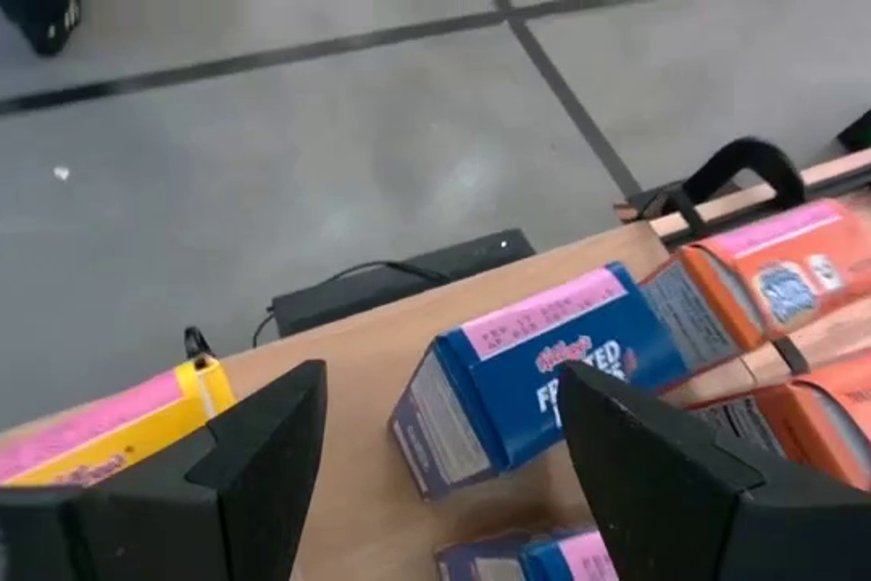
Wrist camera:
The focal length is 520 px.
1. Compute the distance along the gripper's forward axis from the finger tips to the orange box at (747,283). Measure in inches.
2.5 inches
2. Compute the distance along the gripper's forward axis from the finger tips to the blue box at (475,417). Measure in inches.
1.2 inches
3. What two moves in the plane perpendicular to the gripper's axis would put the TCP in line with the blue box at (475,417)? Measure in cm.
right: 1.0 centimetres and down: 2.7 centimetres
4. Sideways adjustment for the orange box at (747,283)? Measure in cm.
right: 10.3 centimetres
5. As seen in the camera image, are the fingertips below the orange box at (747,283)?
yes
